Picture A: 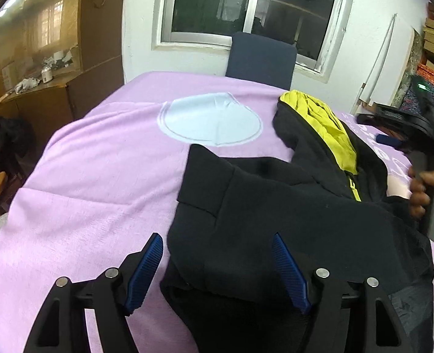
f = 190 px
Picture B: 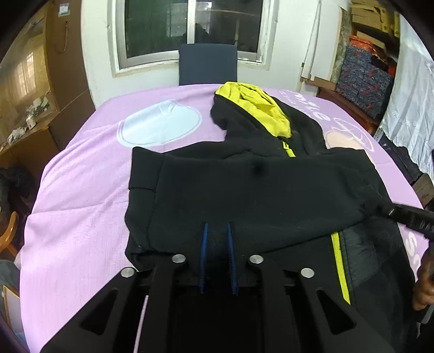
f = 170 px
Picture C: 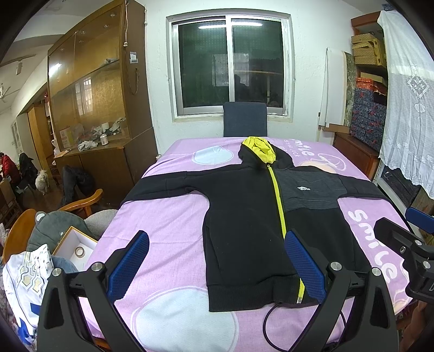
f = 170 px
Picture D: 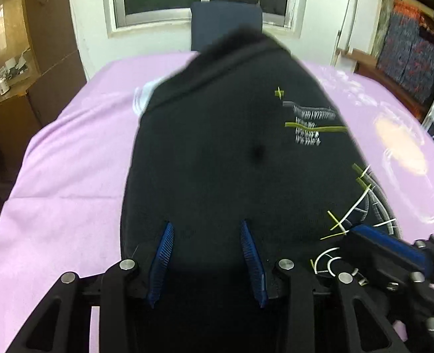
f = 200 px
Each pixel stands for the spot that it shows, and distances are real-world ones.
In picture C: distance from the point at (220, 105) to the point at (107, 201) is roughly 145.3 cm
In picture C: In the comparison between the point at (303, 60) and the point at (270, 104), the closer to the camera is the point at (303, 60).
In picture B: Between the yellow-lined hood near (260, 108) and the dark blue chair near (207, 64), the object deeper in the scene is the dark blue chair.
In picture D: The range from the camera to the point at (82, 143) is 22.9 cm.
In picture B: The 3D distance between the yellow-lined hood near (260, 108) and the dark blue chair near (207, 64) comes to 83.8 cm.
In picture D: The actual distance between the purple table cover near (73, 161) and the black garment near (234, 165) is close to 19.8 cm.
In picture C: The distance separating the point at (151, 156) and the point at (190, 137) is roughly 41.8 cm.
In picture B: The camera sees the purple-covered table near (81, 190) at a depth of 18.2 cm.
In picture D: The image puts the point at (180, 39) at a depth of 97.8 cm.
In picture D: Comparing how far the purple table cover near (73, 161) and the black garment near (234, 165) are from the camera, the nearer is the black garment.
